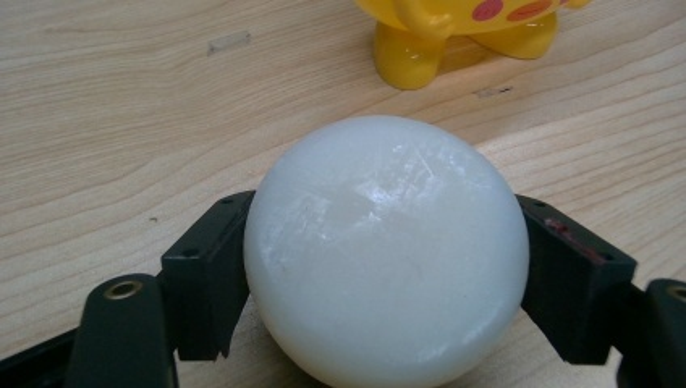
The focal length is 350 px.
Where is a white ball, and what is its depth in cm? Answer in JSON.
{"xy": [387, 243], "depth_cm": 7.2}
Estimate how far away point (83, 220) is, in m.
0.125
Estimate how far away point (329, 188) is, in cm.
7.6
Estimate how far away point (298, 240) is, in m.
0.073
